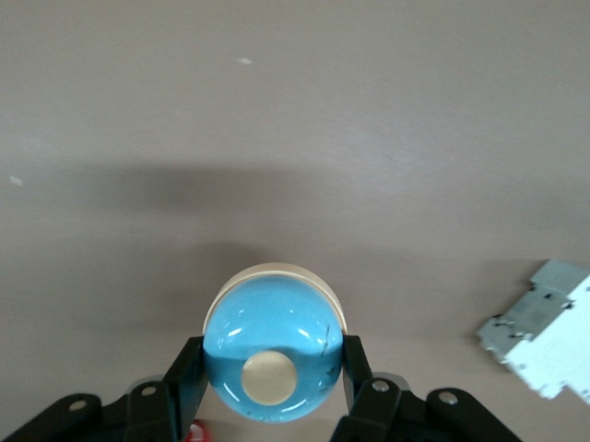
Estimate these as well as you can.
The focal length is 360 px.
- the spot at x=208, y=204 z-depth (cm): 24
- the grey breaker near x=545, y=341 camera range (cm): 22
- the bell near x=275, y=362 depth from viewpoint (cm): 13
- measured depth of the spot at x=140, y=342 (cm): 25
